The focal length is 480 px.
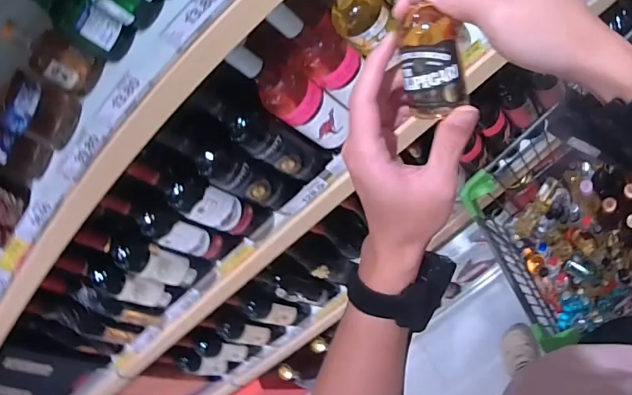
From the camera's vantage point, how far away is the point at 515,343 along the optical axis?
134.5 centimetres

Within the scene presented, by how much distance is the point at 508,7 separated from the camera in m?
0.23

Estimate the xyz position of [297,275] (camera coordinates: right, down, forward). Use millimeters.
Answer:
(-45, 180, 1112)

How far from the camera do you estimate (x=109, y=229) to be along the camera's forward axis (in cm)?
80.0

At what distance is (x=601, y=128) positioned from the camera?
25.8cm

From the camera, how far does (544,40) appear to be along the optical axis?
0.23 metres

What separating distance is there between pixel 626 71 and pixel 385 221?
18.5 cm

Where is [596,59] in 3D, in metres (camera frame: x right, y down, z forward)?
(0.151, -0.075, 0.223)

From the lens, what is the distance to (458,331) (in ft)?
5.23

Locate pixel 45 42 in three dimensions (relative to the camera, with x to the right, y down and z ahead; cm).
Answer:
(-44.0, -23.4, 65.4)

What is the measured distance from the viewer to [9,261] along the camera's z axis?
0.71 meters

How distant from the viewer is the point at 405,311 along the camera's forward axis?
1.235 feet

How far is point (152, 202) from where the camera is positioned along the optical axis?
786 millimetres
